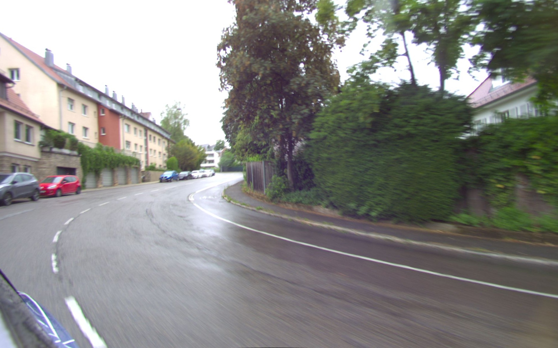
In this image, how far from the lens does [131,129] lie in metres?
49.5

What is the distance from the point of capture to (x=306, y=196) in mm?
12378

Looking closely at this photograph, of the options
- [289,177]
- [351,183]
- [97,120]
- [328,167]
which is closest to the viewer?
[351,183]

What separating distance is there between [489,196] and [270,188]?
9.59 metres

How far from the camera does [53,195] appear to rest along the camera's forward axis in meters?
19.6

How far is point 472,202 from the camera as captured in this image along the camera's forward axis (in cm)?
832

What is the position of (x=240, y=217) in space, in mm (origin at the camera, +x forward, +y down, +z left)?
(11130, 1678, 1314)

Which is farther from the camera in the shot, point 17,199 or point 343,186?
point 17,199

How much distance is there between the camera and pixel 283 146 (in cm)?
1373

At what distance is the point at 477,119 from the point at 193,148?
66516 millimetres

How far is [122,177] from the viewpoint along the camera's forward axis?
35.5 m

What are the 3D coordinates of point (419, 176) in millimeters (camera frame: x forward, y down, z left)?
(7884, 87, -3932)

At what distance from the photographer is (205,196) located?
19.6 metres

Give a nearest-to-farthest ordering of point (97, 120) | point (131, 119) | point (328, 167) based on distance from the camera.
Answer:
point (328, 167), point (97, 120), point (131, 119)

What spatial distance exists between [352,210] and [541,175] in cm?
479

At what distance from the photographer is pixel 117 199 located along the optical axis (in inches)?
724

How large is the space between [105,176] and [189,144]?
37668mm

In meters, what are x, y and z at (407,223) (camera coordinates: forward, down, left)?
(8.42, 1.43, -3.85)

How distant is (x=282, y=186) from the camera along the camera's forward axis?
1373 centimetres

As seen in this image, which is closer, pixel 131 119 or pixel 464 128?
pixel 464 128

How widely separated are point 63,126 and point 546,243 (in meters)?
40.0

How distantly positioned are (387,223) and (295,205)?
4312 millimetres

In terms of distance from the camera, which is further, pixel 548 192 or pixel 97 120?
pixel 97 120
